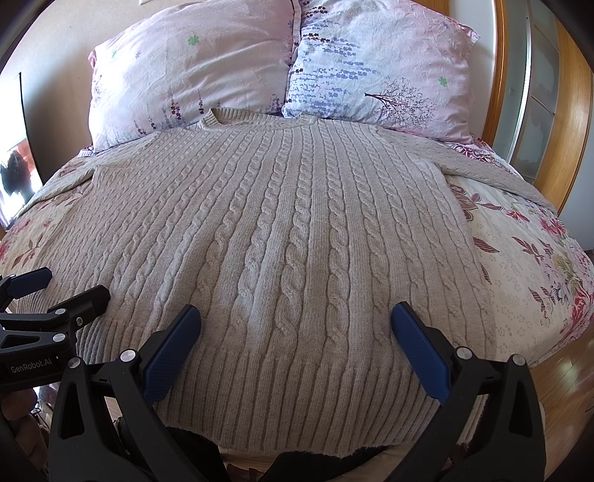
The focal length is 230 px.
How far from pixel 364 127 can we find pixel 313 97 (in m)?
0.112

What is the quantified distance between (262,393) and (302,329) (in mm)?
37

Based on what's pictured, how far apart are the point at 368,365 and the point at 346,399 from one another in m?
0.019

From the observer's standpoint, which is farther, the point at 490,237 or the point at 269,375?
the point at 490,237

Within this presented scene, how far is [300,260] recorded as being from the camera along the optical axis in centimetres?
13.3

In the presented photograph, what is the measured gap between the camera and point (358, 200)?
18.1cm

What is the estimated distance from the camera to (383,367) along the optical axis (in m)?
0.089

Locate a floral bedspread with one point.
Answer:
[520, 259]

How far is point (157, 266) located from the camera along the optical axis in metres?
0.130

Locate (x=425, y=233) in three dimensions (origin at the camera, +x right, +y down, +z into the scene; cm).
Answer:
(9.7, -0.5, 15.4)

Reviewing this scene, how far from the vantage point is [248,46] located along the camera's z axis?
32.2 cm

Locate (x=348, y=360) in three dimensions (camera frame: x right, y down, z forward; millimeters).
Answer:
(24, 55, 93)

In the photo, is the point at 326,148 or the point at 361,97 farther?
the point at 361,97

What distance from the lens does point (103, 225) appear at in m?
0.165

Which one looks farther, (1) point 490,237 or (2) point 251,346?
(1) point 490,237

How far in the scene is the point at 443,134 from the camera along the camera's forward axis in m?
0.357

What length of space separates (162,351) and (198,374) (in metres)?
0.028

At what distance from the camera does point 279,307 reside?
0.111 metres
